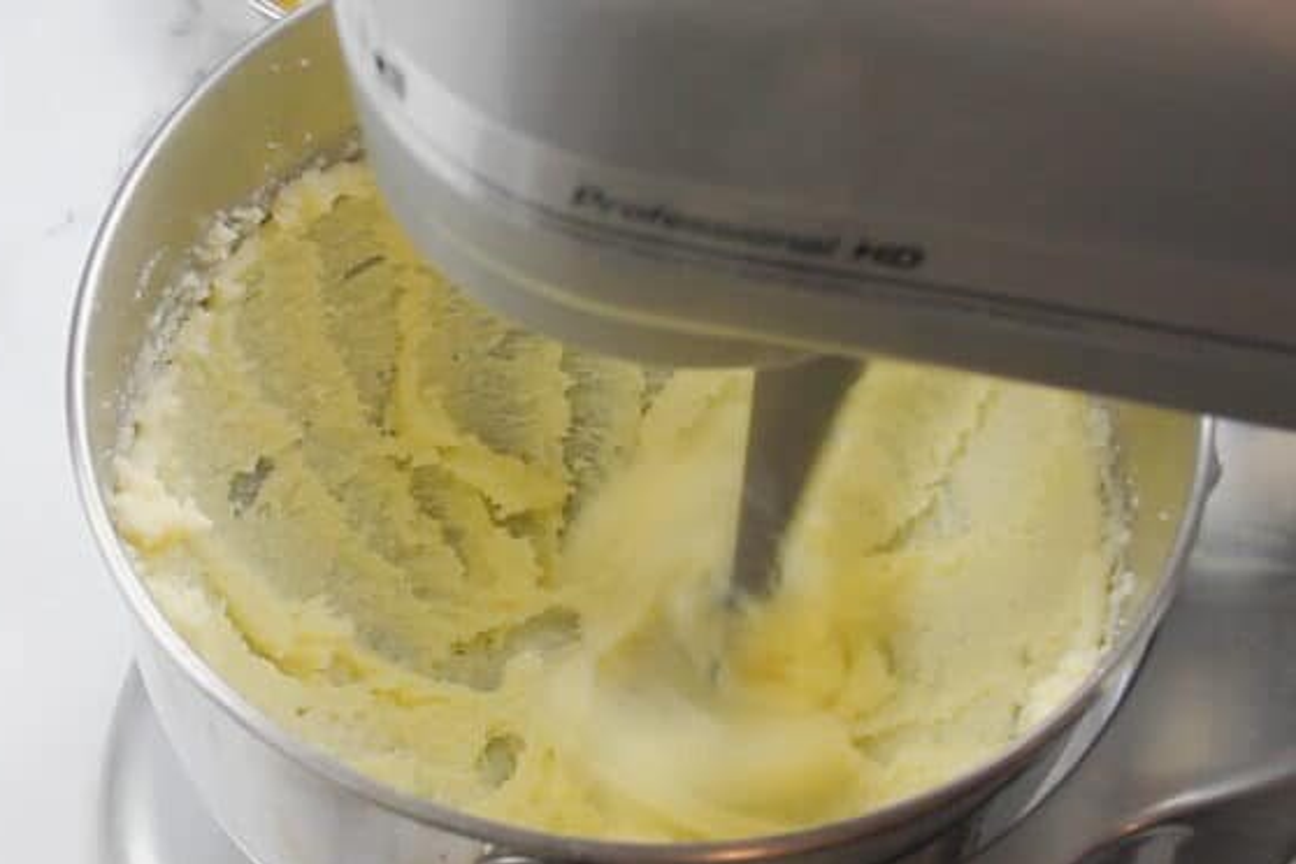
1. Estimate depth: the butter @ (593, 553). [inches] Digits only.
24.3
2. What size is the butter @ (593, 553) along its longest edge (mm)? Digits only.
205
